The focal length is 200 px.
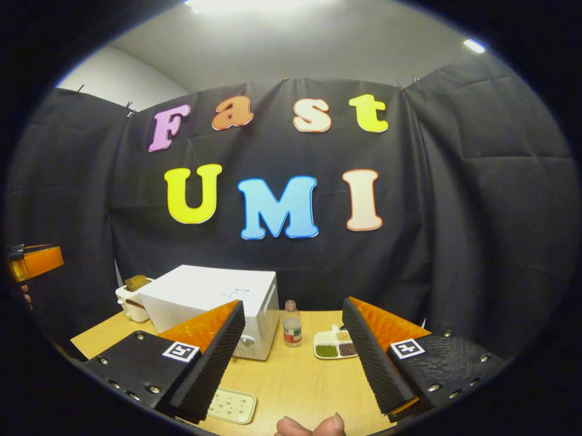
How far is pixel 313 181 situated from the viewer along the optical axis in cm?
82.6

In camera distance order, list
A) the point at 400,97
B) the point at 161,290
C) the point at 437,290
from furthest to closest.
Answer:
the point at 400,97, the point at 437,290, the point at 161,290

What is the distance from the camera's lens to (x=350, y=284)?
0.81m

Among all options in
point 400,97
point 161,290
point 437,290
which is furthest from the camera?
point 400,97

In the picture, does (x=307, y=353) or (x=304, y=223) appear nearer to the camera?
(x=307, y=353)

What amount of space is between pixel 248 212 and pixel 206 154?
415 mm

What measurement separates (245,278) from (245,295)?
0.11 m

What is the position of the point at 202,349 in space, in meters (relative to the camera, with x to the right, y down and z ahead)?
(-0.045, 0.076, 0.070)

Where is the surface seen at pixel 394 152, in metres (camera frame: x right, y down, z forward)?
(0.479, -0.347, 0.767)

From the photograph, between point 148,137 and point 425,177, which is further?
point 148,137

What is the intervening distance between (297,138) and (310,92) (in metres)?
0.35

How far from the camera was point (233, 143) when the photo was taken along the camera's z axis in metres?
0.86

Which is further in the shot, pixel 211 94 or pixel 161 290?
pixel 211 94

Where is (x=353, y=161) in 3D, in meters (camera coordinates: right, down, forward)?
(0.276, -0.288, 0.804)

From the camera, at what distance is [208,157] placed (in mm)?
871

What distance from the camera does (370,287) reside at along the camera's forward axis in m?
0.79

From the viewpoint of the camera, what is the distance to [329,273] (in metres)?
0.82

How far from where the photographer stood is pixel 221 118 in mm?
865

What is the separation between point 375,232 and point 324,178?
34.8 cm

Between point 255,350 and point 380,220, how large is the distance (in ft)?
2.42

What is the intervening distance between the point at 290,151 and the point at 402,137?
1.816 feet

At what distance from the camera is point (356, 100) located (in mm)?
791

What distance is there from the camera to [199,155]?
87.4cm
